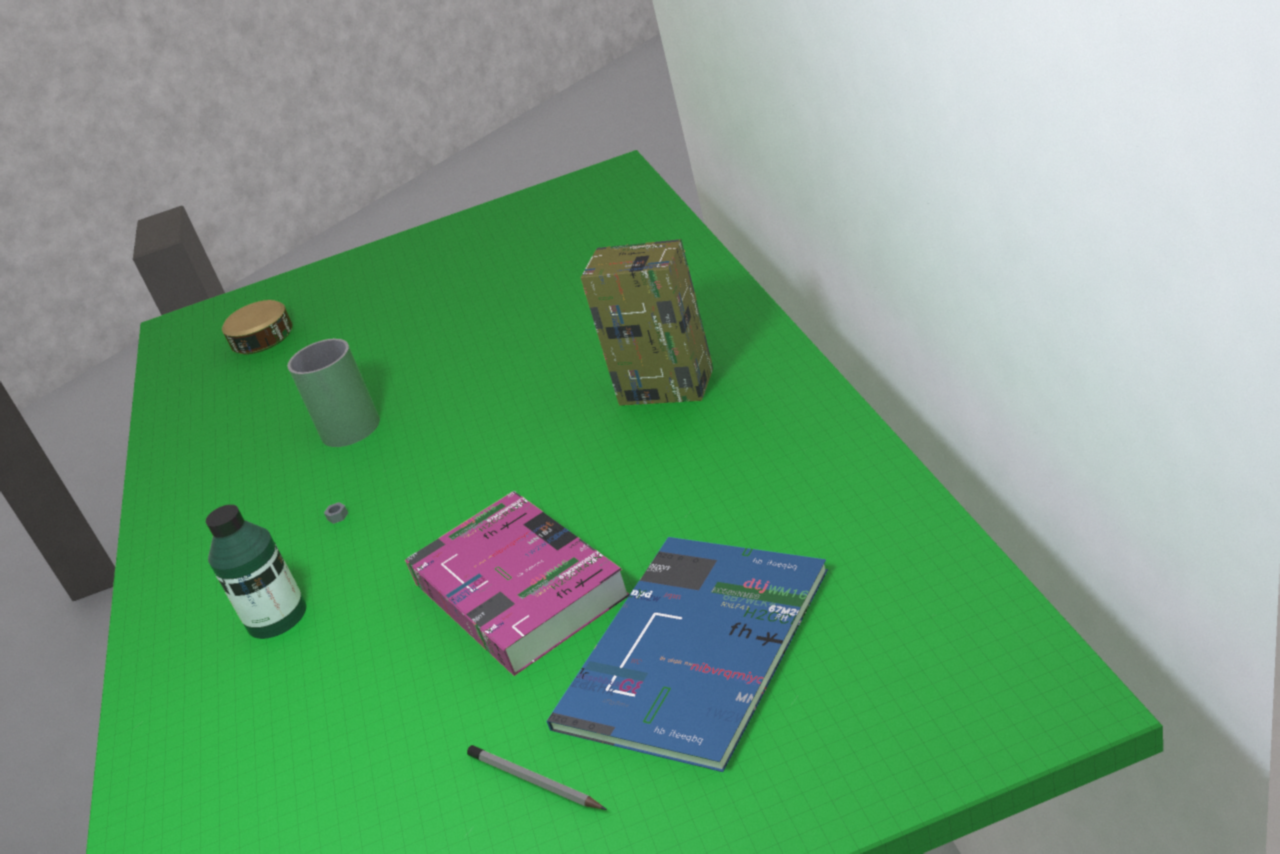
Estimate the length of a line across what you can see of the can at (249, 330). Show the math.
Physical size ≈ 8.2 cm
Endpoints: (228, 341), (286, 312)
Apparent size = √((286 − 228)² + (341 − 312)²) = 65 px
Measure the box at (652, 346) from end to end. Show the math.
Physical size ≈ 16.7 cm
Endpoints: (627, 245), (667, 402)
Apparent size = √((667 − 627)² + (402 − 245)²) = 162 px
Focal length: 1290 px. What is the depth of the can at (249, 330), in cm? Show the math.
Distance = focal length × physical size / apparent size = 1290 × 8.2 / 65 = 162.7 cm
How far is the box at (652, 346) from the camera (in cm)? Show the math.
Distance = focal length × physical size / apparent size = 1290 × 16.7 / 162 = 133.0 cm
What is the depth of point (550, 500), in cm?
124.2
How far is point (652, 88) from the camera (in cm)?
489.2
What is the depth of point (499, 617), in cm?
107.1
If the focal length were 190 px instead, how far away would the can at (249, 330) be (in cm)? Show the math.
Distance = focal length × physical size / apparent size = 190 × 8.2 / 65 = 24.0 cm
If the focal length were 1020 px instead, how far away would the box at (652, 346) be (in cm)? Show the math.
Distance = focal length × physical size / apparent size = 1020 × 16.7 / 162 = 105.1 cm
